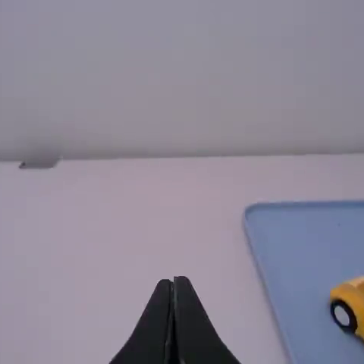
**If I'm looking through this camera, how far away is point [328, 52]? Answer in cm.**
51.6

**What's the depth to the blue tray seen at [308, 243]? Answer in cm.**
37.8

**Could you estimate how far point [153, 270] is from the camera? Answer in cm.**
33.8

**Relative to the camera, is point [206, 177] nearer than point [249, 251]?**
No.

**closer to camera: point [120, 201] or point [180, 140]?**
point [120, 201]

**i need the depth for point [167, 199]
Answer in cm.**
45.6

